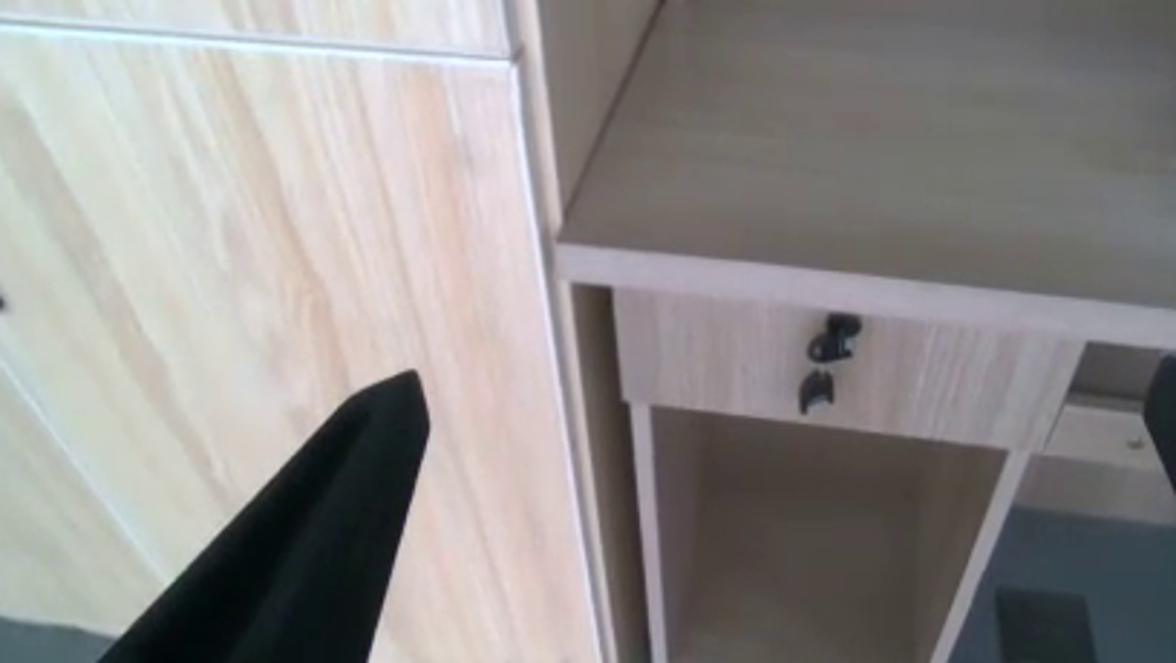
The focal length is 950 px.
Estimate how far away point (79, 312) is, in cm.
64.9
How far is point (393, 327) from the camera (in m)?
0.619
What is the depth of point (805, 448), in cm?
114.6
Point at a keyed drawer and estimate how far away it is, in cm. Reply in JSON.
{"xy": [941, 381], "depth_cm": 60.2}
